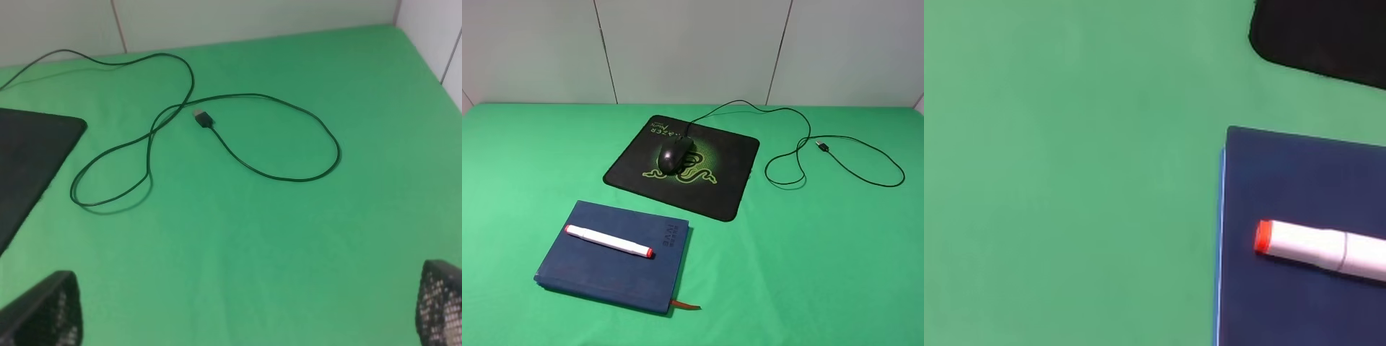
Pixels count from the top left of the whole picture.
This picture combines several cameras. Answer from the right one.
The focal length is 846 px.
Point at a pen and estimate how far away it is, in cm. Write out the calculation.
Pixel: (1381, 260)
Edge pixels: (1373, 279), (1381, 240)
Span in the image = sqrt((1381 - 1373)^2 + (279 - 240)^2) = 40 px
Real span ≈ 1.7 cm
Depth = focal length * real span / span in the image = 846 * 1.7 / 40 = 36.0 cm
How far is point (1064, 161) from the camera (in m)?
0.426
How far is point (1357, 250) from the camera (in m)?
0.377
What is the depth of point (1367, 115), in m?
0.448
